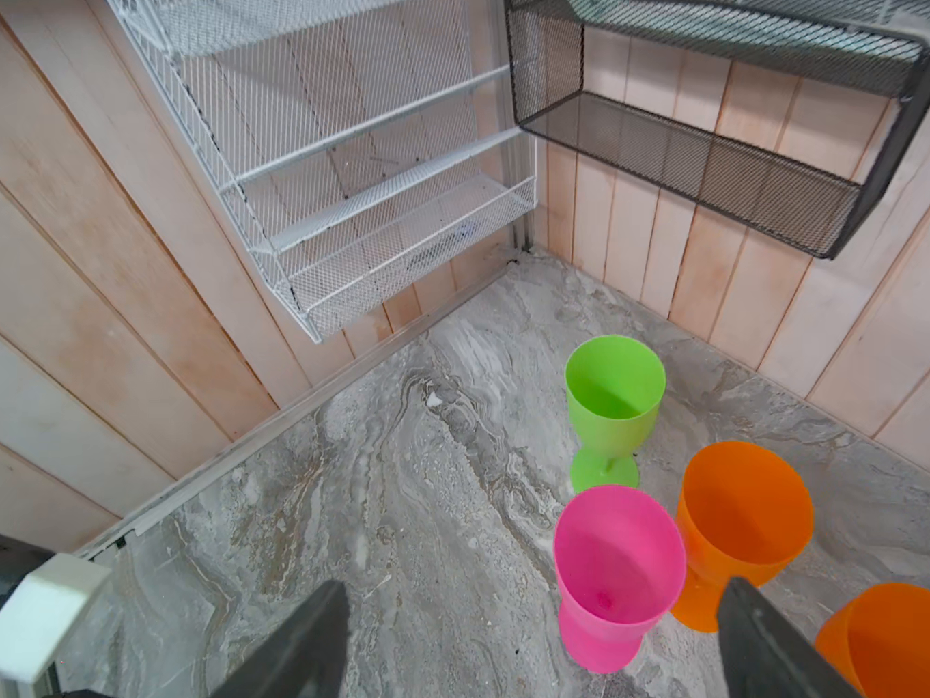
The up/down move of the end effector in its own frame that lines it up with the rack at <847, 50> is 4.3 inches up.
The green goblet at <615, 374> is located 13.6 inches from the end effector's fingertips.
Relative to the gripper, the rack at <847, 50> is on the right.
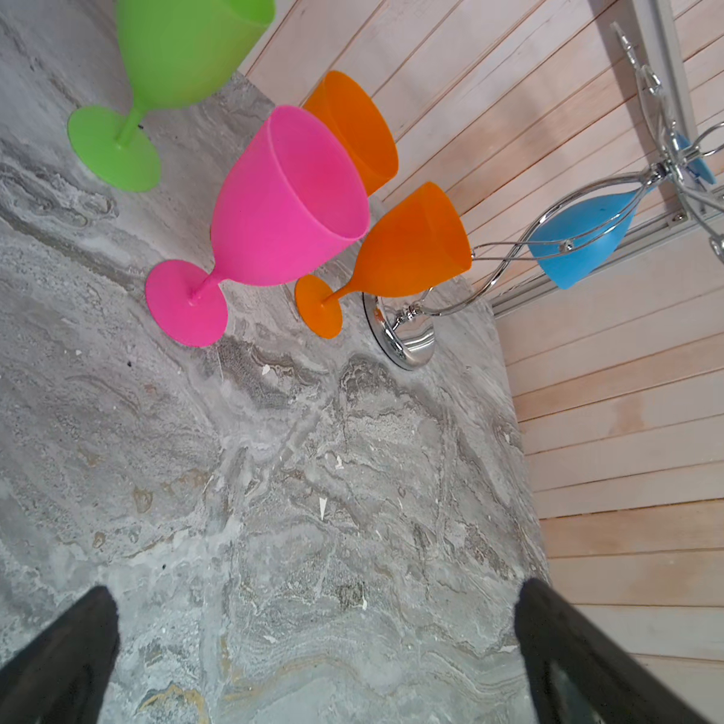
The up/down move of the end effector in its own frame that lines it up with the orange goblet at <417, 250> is 0.8 inches up.
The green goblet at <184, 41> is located 11.3 inches from the end effector's fingertips.
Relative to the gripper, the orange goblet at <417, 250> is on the right.
